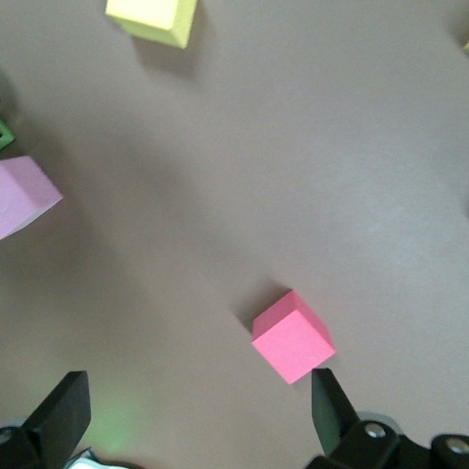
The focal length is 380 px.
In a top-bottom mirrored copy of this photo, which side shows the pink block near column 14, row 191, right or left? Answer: left
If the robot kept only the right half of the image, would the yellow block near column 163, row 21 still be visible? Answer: no
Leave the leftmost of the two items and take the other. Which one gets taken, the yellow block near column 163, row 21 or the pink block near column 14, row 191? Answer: the yellow block
